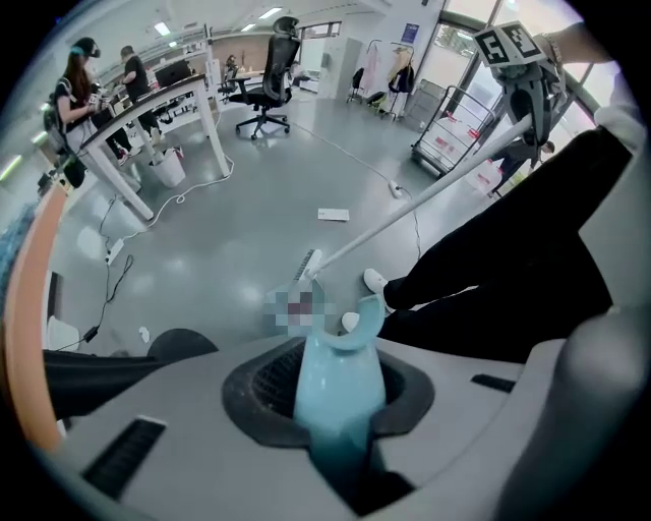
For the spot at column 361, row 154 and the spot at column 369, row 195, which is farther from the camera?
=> The spot at column 361, row 154
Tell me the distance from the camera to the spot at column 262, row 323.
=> 67.4 cm
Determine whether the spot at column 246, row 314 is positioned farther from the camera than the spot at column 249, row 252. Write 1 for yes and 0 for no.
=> 0
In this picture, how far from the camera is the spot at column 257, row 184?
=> 103.8 cm
